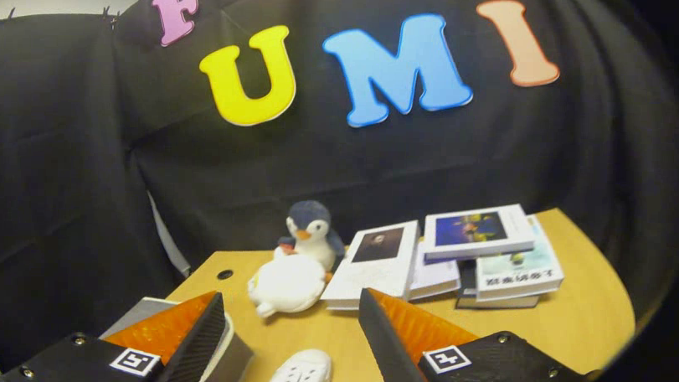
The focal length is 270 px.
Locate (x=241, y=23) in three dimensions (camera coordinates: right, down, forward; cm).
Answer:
(-29.6, -64.4, 70.7)

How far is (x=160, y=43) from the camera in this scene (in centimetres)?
80.1

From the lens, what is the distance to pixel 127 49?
0.85 meters

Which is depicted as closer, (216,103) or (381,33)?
(381,33)

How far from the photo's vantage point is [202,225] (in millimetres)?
1019

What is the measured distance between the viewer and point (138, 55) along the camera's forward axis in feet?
2.77

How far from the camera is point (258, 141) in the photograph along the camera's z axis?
830mm

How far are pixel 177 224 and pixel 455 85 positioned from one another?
4.019 feet

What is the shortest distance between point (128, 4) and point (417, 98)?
1606 millimetres

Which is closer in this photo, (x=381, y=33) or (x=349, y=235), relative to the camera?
(x=381, y=33)

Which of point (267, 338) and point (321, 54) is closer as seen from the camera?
point (267, 338)

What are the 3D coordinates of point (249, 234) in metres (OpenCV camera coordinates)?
(-0.329, 0.189, 0.962)

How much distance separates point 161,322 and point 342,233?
30.55 inches

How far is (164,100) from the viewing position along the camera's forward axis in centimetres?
87.6

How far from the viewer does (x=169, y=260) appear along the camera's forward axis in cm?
110.0

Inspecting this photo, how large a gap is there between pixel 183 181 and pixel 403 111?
865mm

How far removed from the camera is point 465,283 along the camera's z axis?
47.5 cm

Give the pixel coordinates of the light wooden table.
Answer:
(578, 327)
